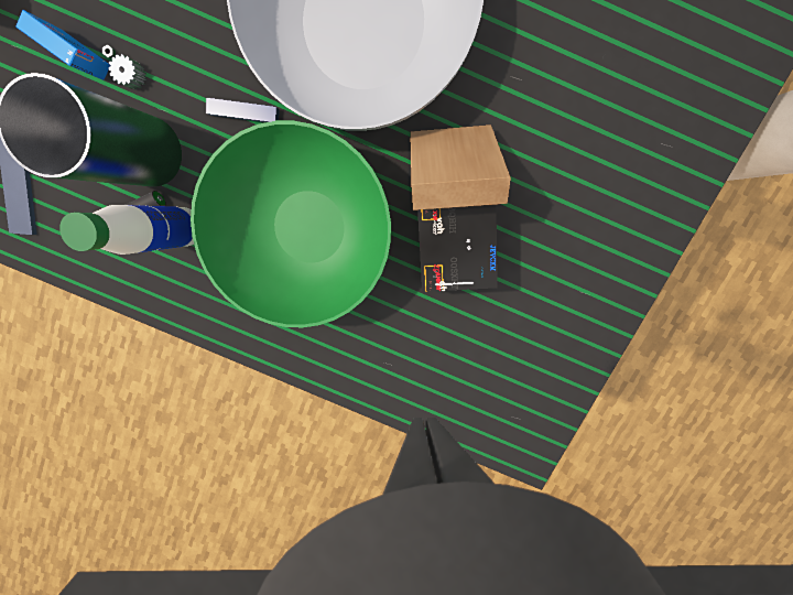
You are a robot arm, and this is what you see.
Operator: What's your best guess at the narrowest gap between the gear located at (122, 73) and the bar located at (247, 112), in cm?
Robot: 7.2
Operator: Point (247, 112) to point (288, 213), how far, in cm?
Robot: 10.7
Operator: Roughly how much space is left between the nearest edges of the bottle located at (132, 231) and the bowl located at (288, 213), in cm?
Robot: 2.9
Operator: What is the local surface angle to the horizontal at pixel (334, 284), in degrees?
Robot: 46
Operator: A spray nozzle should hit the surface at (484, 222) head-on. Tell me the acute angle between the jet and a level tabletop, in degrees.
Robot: 90
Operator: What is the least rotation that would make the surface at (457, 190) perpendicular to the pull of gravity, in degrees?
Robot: 34
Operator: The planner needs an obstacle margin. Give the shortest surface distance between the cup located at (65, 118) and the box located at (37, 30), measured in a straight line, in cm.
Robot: 4.4
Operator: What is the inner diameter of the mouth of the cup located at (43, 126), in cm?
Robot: 7.3
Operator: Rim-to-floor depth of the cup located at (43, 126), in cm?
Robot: 11.3
